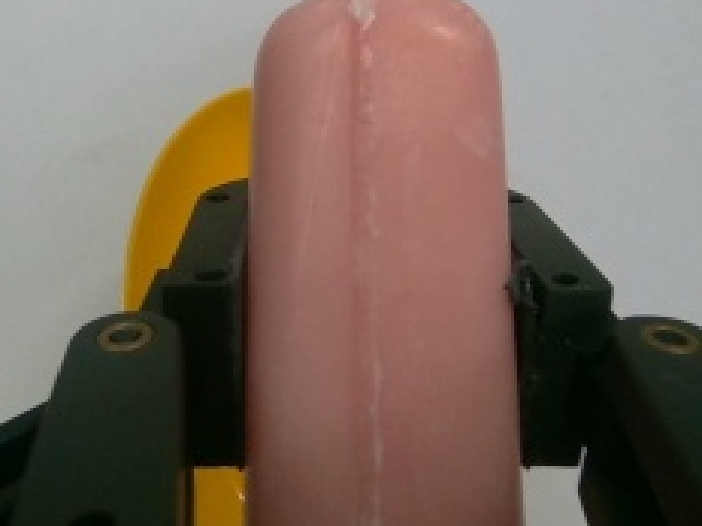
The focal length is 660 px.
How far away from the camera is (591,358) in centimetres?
8.1

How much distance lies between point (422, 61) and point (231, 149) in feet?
0.275

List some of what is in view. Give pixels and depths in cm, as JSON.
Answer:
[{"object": "pink sausage", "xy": [373, 264], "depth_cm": 7.9}]

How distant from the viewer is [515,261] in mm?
88

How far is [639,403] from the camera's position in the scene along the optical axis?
68 mm

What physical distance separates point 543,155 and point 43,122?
0.541ft

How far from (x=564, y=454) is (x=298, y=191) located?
1.90 inches

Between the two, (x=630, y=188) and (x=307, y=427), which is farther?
(x=630, y=188)

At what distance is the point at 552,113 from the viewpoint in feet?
0.747

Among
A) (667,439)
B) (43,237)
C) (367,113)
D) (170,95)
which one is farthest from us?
(170,95)

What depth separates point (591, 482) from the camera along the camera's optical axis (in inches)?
3.23

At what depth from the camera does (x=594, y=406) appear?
0.081m

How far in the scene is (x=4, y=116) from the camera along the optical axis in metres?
0.208

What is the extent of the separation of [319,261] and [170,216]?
7.9 centimetres

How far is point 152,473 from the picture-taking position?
5.6 centimetres

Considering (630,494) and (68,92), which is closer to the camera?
(630,494)

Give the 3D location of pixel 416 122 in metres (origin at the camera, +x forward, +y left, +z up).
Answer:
(0.083, -0.008, 0.018)

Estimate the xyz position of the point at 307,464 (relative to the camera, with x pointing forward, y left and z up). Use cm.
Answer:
(7.6, 0.5, -2.3)
